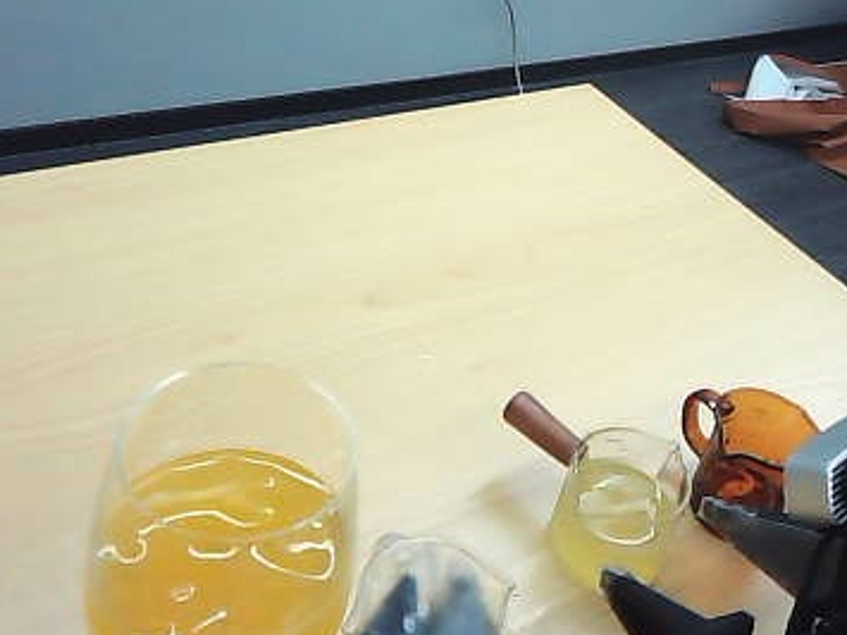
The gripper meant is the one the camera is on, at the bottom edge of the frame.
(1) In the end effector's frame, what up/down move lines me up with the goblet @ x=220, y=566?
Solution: 14.9 centimetres down
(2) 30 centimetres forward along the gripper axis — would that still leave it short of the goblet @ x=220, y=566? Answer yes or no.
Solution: No
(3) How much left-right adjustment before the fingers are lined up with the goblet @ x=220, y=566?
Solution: 7.5 centimetres to the left
